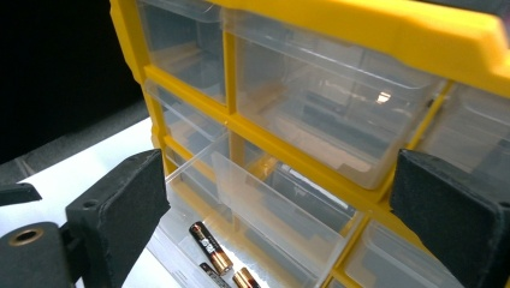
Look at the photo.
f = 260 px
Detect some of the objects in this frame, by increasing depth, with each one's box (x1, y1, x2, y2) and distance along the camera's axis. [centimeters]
- clear plastic drawer: [419, 86, 510, 193], 10.0 cm
- clear plastic drawer: [224, 11, 440, 188], 13.5 cm
- clear plastic drawer: [345, 221, 462, 288], 17.6 cm
- yellow plastic drawer organizer: [111, 0, 510, 288], 18.1 cm
- clear plastic drawer: [138, 0, 225, 103], 20.9 cm
- clear plastic drawer: [146, 80, 225, 155], 27.0 cm
- clear plastic drawer: [165, 148, 186, 167], 33.5 cm

